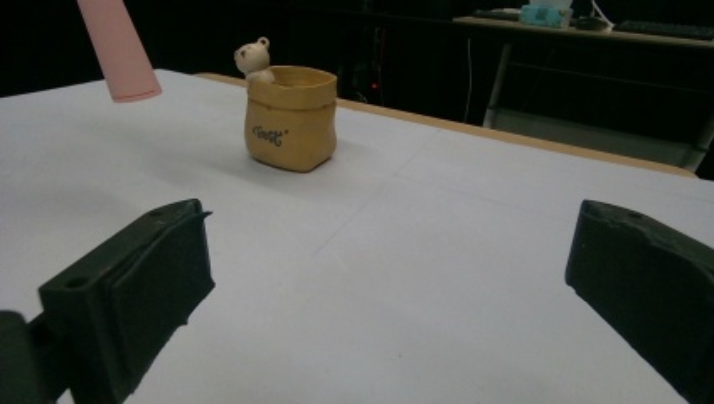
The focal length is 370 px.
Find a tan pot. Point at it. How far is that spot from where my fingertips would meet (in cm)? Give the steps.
Where the fingertips would meet: pixel (385, 223), depth ≈ 11.2 cm
Tan pot: pixel (290, 116), depth ≈ 30.0 cm
Ahead = object depth - fingertip depth = 30.0 - 11.2 = 18.8 cm
Right of the fingertips ≈ -6.3 cm
Down from the fingertips ≈ -7.6 cm
Total distance = √(ahead² + right² + down²) = √(18.8² + (-6.3)² + (-7.6)²) = 21.2 cm
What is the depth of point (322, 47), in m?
1.730
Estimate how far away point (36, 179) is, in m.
0.294
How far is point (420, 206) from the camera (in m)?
0.288
